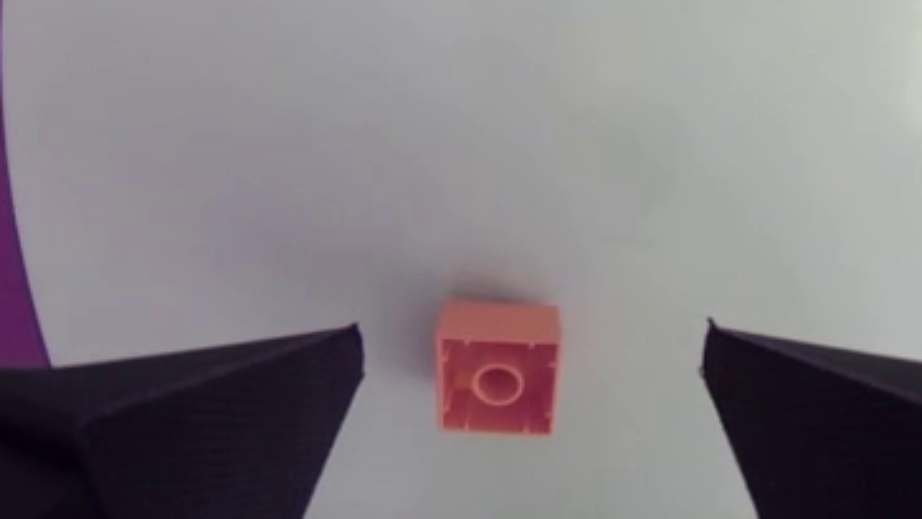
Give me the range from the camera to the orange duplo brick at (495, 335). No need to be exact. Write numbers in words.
Fourteen centimetres.
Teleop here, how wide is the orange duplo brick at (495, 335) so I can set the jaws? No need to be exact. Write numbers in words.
Three centimetres.
